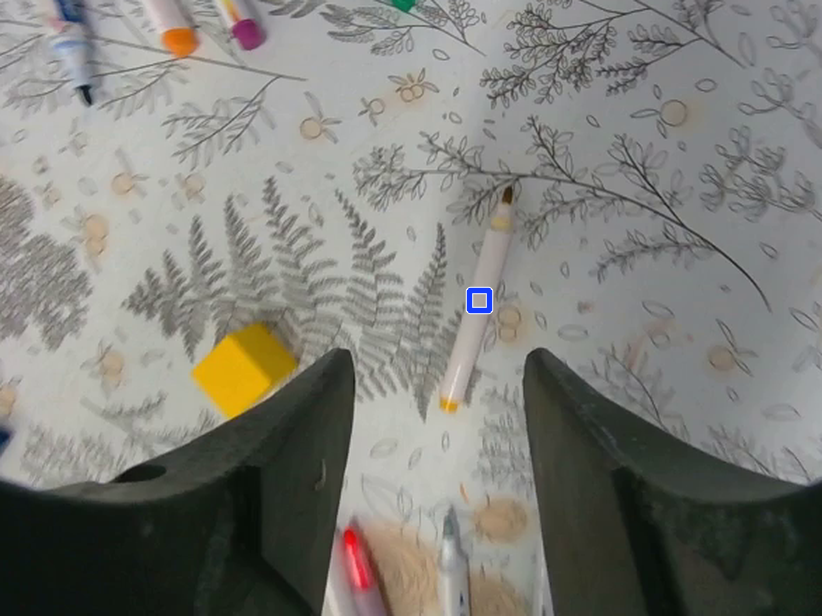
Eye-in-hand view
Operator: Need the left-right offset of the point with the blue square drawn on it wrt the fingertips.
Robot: Right by 1.5 cm.
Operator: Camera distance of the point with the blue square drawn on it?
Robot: 22.8 cm.
